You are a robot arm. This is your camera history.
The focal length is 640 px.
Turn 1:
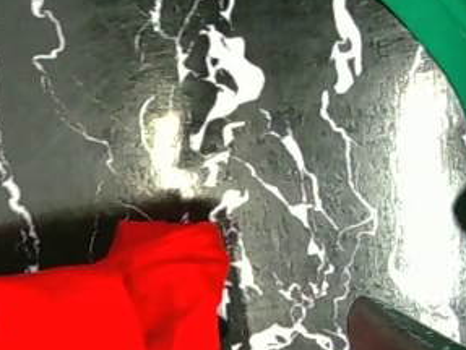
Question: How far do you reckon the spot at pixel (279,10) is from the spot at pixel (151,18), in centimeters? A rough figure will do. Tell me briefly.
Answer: Estimated: 6 cm.

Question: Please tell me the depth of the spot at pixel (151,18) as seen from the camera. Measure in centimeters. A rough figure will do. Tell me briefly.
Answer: 31 cm from the camera.

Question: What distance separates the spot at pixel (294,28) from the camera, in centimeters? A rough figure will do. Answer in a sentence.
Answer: That's 30 cm.

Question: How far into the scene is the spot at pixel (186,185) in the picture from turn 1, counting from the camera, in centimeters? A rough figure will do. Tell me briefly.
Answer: Depth: 32 cm.

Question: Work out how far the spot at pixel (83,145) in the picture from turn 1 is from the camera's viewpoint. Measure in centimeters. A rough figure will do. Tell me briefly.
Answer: Looks like 32 cm.

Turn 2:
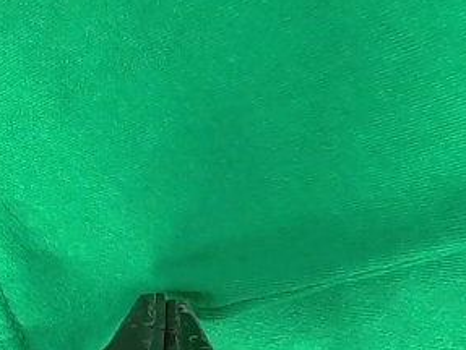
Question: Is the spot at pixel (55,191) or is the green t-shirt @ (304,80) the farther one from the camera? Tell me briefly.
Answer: The spot at pixel (55,191).

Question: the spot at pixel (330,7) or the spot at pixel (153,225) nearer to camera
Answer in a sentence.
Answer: The spot at pixel (330,7) is nearer.

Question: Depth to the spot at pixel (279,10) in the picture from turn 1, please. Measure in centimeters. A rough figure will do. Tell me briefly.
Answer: Maybe 30 cm.

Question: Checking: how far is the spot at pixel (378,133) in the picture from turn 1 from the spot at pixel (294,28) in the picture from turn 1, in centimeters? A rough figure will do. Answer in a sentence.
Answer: My estimate is 6 cm.

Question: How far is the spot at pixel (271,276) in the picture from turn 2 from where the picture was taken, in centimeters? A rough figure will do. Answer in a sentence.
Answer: I'd estimate 14 cm.

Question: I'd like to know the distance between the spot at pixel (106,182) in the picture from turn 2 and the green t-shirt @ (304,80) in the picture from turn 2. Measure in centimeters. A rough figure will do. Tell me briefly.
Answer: Around 5 cm.

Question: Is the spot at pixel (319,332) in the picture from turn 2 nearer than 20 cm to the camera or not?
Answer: Yep

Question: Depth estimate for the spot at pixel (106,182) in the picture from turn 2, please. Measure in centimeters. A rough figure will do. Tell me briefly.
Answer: About 14 cm from the camera.

